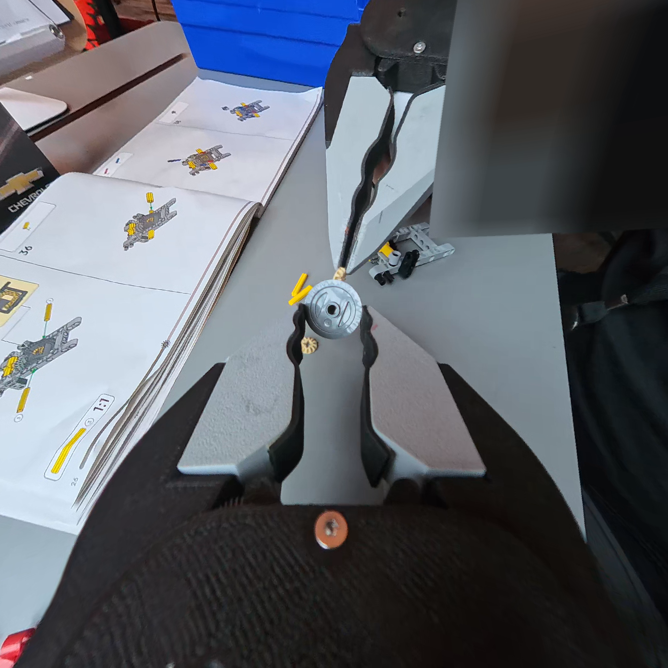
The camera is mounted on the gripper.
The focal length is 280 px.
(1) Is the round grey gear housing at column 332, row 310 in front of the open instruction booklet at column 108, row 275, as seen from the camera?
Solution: yes
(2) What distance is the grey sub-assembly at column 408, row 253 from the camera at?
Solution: around 20.9 cm
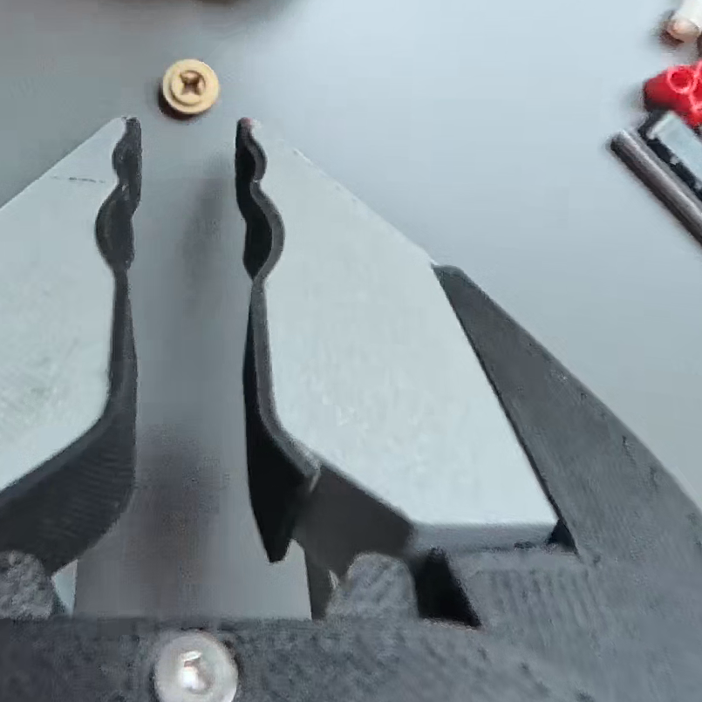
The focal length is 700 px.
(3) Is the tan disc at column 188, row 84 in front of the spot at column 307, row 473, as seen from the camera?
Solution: no
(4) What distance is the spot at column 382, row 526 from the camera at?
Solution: around 7.2 cm
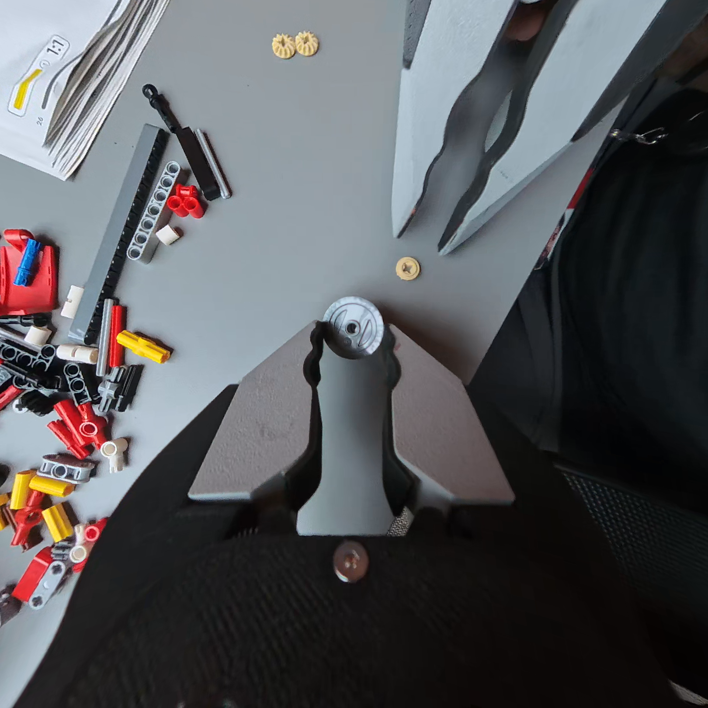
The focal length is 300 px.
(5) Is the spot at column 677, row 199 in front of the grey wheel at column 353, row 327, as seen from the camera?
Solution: no
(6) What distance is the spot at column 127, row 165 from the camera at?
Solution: around 16.0 cm
